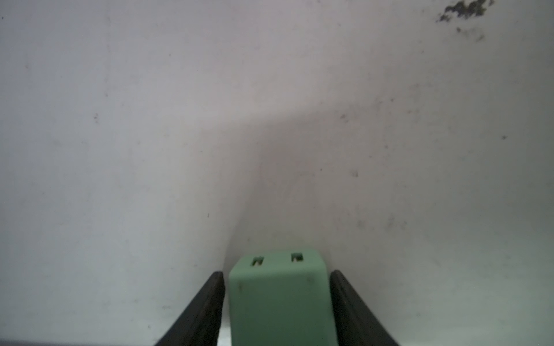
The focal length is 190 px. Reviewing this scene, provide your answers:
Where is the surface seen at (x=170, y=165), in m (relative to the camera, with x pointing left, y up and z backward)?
(0.057, 0.002, -0.105)

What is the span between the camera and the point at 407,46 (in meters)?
0.103

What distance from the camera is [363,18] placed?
0.346ft

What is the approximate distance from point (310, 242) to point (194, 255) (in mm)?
61

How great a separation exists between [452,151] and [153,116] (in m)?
0.158

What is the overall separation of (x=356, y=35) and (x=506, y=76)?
3.05 inches

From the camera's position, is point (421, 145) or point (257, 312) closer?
point (257, 312)

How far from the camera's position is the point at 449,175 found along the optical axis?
9.6 centimetres

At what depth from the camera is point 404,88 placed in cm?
10.1

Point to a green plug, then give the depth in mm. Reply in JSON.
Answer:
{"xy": [278, 299], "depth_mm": 77}

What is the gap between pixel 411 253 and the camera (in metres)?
0.095

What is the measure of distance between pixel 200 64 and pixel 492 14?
0.157m

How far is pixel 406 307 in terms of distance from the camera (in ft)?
0.309

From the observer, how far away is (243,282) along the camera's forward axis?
0.260ft

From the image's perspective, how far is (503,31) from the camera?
0.101m

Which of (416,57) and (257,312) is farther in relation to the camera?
(416,57)

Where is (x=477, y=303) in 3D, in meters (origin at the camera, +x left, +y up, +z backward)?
(-0.095, -0.059, -0.092)
